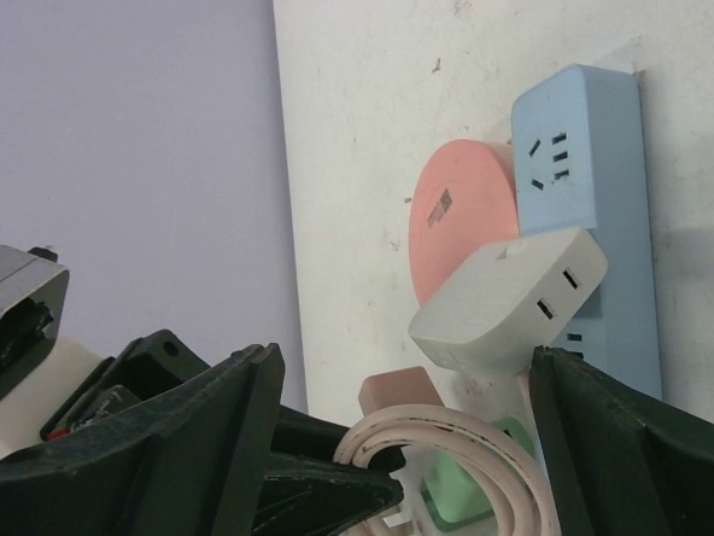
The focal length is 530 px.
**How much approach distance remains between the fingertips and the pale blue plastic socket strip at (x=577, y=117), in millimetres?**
Roughly 69 mm ahead of the tips.

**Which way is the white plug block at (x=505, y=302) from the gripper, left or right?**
That's right.

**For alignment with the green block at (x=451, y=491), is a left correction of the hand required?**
No

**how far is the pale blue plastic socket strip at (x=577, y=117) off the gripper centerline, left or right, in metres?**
Approximately 0.056 m to the right.

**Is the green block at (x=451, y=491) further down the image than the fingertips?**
Yes.

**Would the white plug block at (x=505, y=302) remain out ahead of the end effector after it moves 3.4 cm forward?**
No

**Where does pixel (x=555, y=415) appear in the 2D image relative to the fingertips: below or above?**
In the 2D image, pixel (x=555, y=415) is below the fingertips.

